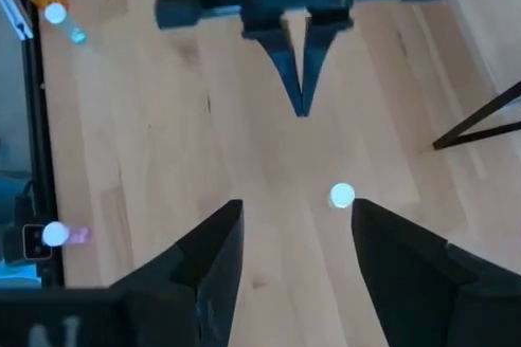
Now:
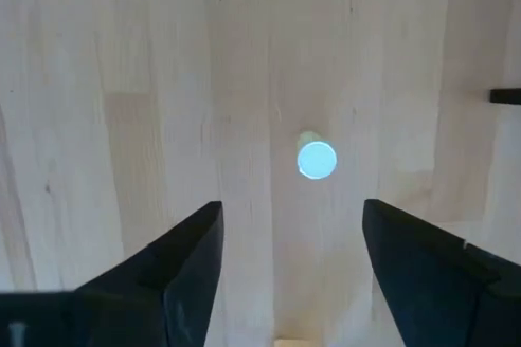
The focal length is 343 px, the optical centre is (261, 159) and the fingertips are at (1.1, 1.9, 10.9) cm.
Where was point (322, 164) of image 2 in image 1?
[345, 197]
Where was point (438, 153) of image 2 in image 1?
[418, 189]
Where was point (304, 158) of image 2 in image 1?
[334, 195]
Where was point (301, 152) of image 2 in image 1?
[331, 192]
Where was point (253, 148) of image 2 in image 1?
[299, 212]
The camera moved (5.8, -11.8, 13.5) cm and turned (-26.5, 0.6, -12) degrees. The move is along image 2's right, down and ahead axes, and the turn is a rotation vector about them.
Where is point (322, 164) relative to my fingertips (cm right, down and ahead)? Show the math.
Same point in image 1: (345, 197)
Lens distortion: small
Without the rotation = (345, 197) rotated by (26.5, -0.6, 12) degrees = (352, 52)
Disparity in y = 52 - 164 = -112 px
Pixels from centre = 52 - 159 = -107 px
Depth = (focal length · move down - pixels from centre · move ahead) / disparity = (343 · (-11.8) - (-107) · 13.5) / (-112) = (-4047.4 - (-1444.5)) / (-112) = -2602.9 / (-112) = 23.2 cm
Right of the camera = (x - centre x) · depth / focal length = (322 - 261) · 23.2 / 343 = 4.1 cm
Down from the camera = (y - centre y) · depth / focal length = (164 - 159) · 23.2 / 343 = 0.3 cm
From the fingertips = (right, down, depth) - fingertips = (4.1, 0.3, 23.2) - (1.1, 1.9, 10.9) = (3.0, -1.6, 12.3) cm
Would closing now pinch that exact spot? no
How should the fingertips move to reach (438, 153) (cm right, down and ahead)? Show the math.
Same point in image 1: (418, 189)
Lens distortion: small
Without the rotation = (418, 189) rotated by (26.5, -0.6, 12) degrees = (428, 60)
Disparity in y = 60 - 153 = -93 px
Pixels from centre = 60 - 159 = -99 px
Depth = (focal length · move down - pixels from centre · move ahead) / disparity = (343 · (-11.8) - (-99) · 13.5) / (-93) = (-4047.4 - (-1336.5)) / (-93) = -2710.9 / (-93) = 29.1 cm
Right of the camera ≈ 15.2 cm
Down from the camera ≈ -0.5 cm
From the fingertips = (right, down, depth) - fingertips = (15.2, -0.5, 29.1) - (1.1, 1.9, 10.9) = (14.1, -2.4, 18.2) cm
Would closing now pinch that exact spot? no
